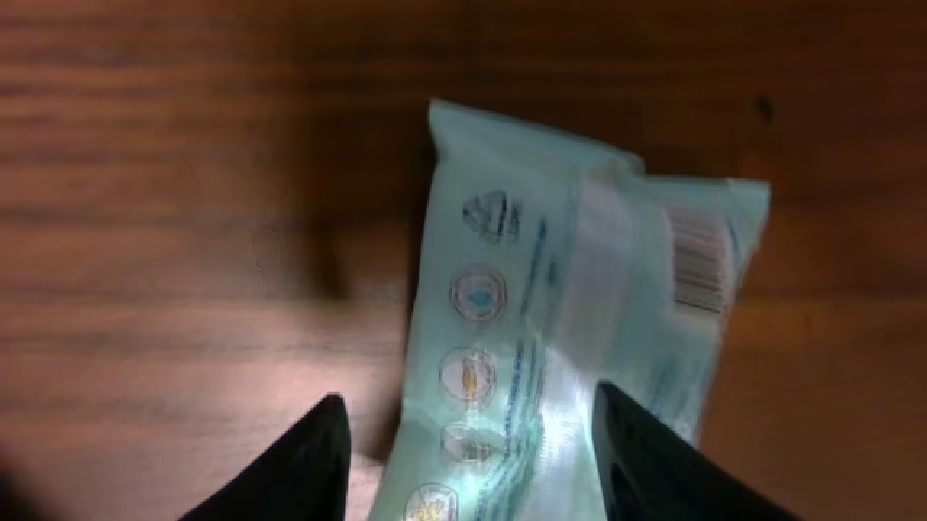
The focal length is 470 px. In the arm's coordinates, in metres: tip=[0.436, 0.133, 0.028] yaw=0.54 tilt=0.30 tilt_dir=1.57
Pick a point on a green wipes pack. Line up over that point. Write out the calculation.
Green wipes pack: pixel (587, 255)
Spot straight below the gripper: (446, 391)
Gap right in the picture: about 0.032 m
Gap up in the picture: about 0.032 m
Picture right, in the arm's axes = (cos(yaw), sin(yaw)) = (cos(0.54), sin(0.54)) = (0.858, 0.514)
Picture up, in the arm's axes = (-sin(yaw), cos(yaw)) = (-0.514, 0.858)
Move = gap right * picture right + gap up * picture up = 0.032 * (0.858, 0.514) + 0.032 * (-0.514, 0.858) = (0.011, 0.044) m
Goal = tip + move = (0.436, 0.133) + (0.011, 0.044) = (0.447, 0.177) m
Length of the move = sqrt(0.011^2 + 0.044^2) = 0.045 m
Lined up already (within 0.02 m)? 0.045 >= 0.02, so no
